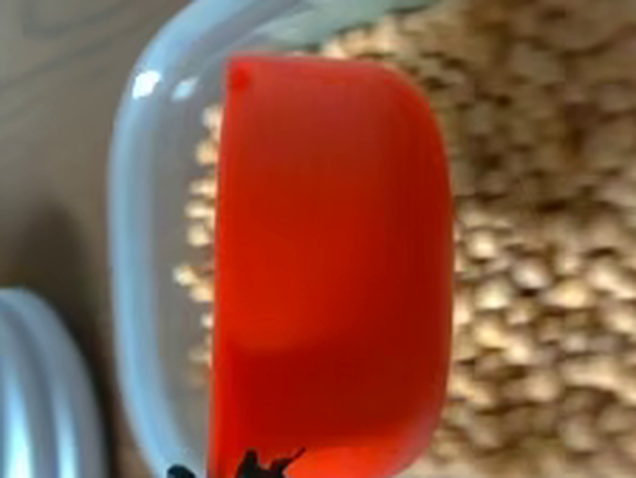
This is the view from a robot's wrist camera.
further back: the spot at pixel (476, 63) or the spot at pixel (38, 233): The spot at pixel (38, 233)
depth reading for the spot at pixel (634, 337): 15.3cm
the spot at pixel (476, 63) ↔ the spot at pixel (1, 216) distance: 33.7cm
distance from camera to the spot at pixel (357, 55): 19.6cm
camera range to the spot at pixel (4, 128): 45.3cm
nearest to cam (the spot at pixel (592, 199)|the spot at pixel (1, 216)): The spot at pixel (592, 199)
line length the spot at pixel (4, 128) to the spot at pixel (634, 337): 37.4cm
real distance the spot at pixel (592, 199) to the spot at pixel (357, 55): 6.1cm
